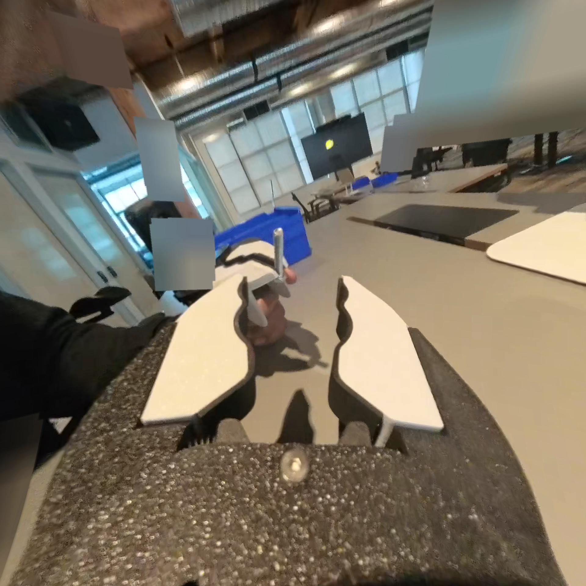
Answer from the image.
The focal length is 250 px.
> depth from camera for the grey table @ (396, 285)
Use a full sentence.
The camera is separated from the grey table @ (396, 285) by 31 cm.
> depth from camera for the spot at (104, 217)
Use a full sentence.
The camera is separated from the spot at (104, 217) by 368 cm.
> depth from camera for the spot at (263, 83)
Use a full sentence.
The camera is separated from the spot at (263, 83) by 445 cm.
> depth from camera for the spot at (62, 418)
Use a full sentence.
The camera is separated from the spot at (62, 418) by 35 cm.
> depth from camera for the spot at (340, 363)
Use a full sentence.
The camera is separated from the spot at (340, 363) by 7 cm.
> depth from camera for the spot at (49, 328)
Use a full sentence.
The camera is separated from the spot at (49, 328) by 33 cm.
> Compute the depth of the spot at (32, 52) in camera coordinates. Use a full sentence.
In this image, the depth of the spot at (32, 52) is roughly 213 cm.
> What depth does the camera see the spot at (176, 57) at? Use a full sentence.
The range from the camera to the spot at (176, 57) is 353 cm.
